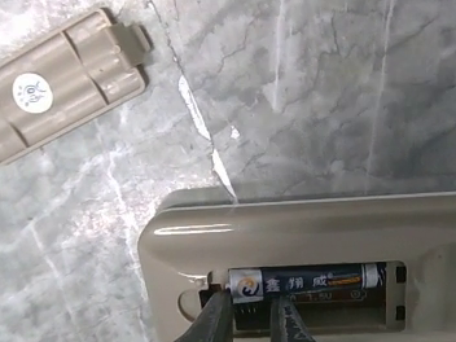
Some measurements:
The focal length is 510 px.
Relative to the photo, should the dark grey battery located at column 251, row 285 be pushed down or up so it arrives at the beige battery cover located at column 79, row 71?
Answer:
Up.
Image-frame direction for moving the beige battery cover located at column 79, row 71 into line with the gripper: left or right?
Answer:
Right.
The dark grey battery located at column 251, row 285 is the destination. Which way should the beige battery cover located at column 79, row 71 be pushed: left or right?
Answer:
Right.
